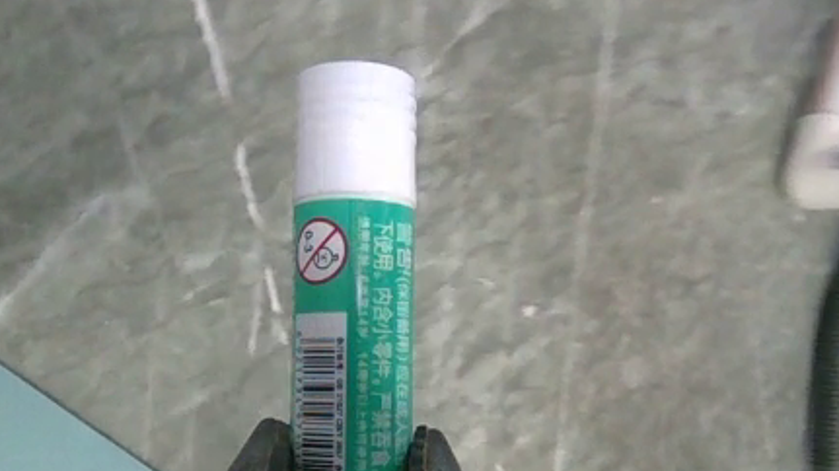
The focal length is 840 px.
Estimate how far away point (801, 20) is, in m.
0.468
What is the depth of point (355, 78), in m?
0.127
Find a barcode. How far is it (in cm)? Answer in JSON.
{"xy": [318, 399], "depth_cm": 12.6}
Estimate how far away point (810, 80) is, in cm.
47.9
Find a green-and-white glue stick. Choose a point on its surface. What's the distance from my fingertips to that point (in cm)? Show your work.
Where the fingertips would meet: pixel (364, 440), depth ≈ 14.9 cm
Green-and-white glue stick: pixel (357, 131), depth ≈ 12.7 cm
Forward = object depth - fingertip depth = 12.7 - 14.9 = -2.2 cm
Right of the fingertips ≈ 0.0 cm
Down from the fingertips ≈ -4.9 cm
Straight-line distance = sqrt(forward^2 + right^2 + down^2) = sqrt((-2.2)^2 + 0.0^2 + (-4.9)^2) = 5.4 cm
